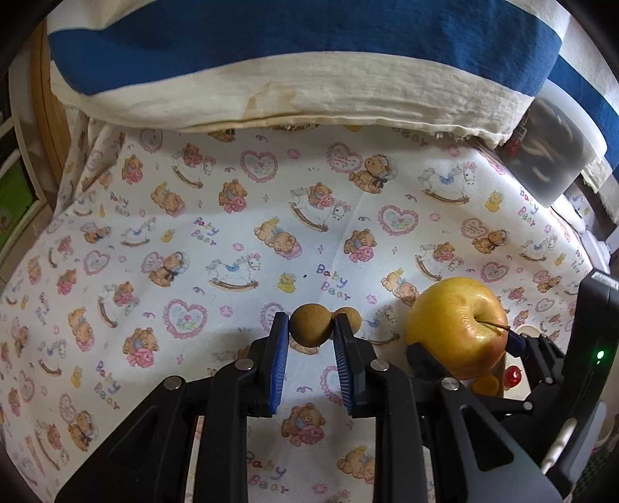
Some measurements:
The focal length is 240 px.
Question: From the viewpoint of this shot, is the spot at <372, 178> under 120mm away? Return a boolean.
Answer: False

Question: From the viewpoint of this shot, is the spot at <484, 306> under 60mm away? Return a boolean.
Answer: False

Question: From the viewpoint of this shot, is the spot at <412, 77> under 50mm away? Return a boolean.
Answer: False

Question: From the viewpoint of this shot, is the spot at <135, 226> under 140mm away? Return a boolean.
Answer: False

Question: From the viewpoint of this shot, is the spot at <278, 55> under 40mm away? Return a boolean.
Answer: False

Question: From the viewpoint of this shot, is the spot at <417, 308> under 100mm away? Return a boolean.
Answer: False

